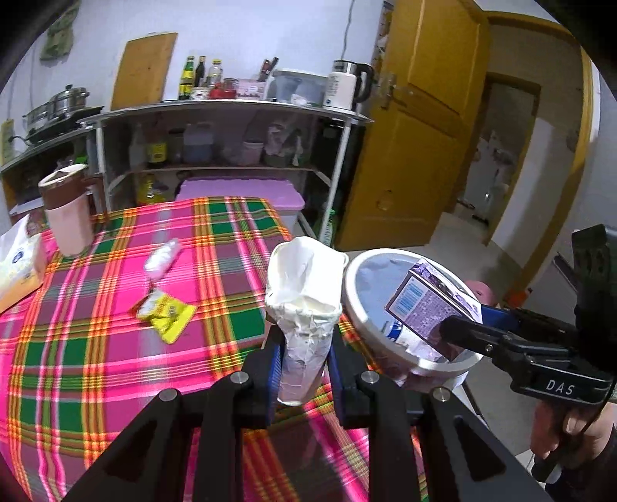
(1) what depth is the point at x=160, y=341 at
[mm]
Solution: 198 millimetres
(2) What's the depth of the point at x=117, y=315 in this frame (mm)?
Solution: 203 millimetres
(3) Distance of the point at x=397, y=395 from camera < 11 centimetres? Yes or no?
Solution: Yes
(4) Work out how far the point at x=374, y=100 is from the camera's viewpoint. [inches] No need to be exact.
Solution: 32 inches
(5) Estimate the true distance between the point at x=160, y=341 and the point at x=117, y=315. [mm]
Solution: 72 millimetres
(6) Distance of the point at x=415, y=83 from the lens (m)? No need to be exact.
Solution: 0.78 metres
